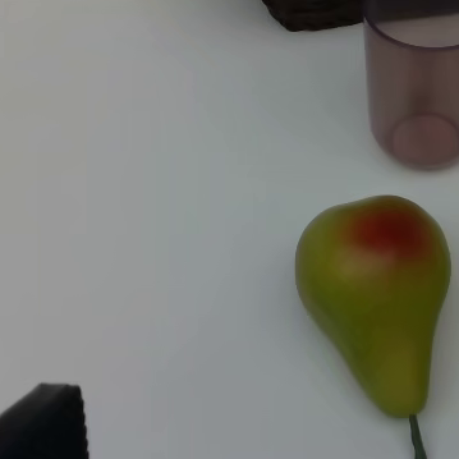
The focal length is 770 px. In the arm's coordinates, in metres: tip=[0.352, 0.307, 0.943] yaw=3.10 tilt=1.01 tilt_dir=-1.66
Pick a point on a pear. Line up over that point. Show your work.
Pear: pixel (377, 297)
Spot straight below the gripper: below the picture
Gap right in the picture ≈ 0.037 m
Gap up in the picture ≈ 0.115 m
Picture right, in the arm's axes = (cos(yaw), sin(yaw)) = (cos(3.10), sin(3.10)) = (-0.999, 0.042)
Picture up, in the arm's axes = (-sin(yaw), cos(yaw)) = (-0.042, -0.999)
Move = gap right × picture right + gap up × picture up = 0.037 × (-0.999, 0.042) + 0.115 × (-0.042, -0.999) = (-0.042, -0.113) m
New position = tip + move = (0.352, 0.307) + (-0.042, -0.113) = (0.310, 0.194) m
Length of the move = √((-0.042)² + (-0.113)²) = 0.121 m
Lined up before the move (within 0.02 m)? 0.121 ≥ 0.02, so no
